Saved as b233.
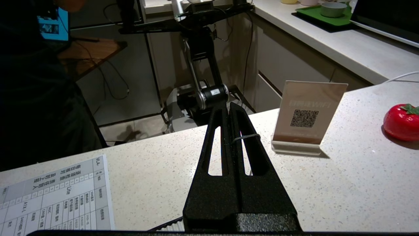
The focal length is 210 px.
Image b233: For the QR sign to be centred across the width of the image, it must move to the left.
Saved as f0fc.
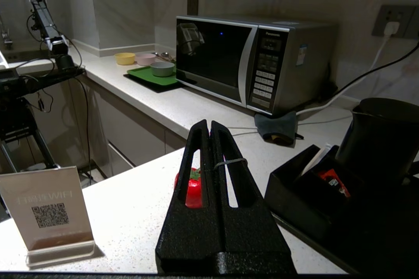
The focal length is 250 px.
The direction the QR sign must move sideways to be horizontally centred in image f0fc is right.
